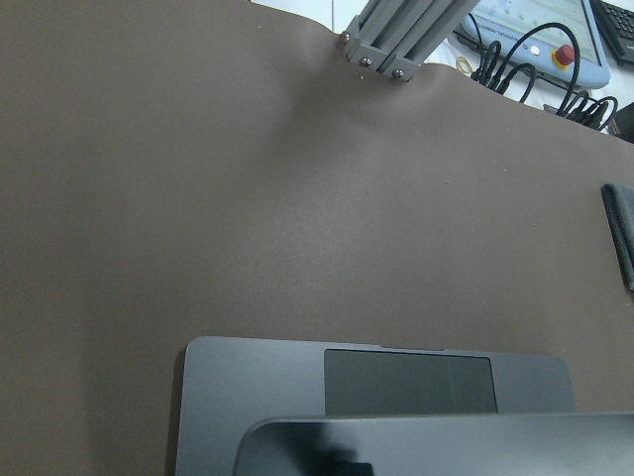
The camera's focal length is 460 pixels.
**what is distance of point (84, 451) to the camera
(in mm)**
228 millimeters.

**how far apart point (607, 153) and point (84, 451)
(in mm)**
573 millimeters.

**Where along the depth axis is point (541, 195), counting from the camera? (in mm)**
446 millimeters.

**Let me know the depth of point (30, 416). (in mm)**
223 millimeters.

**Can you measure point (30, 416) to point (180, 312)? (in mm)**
87 millimeters.

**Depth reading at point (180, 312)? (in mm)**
269 millimeters.

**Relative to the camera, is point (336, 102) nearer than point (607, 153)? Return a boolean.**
True

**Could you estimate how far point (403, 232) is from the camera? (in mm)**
359 millimeters.

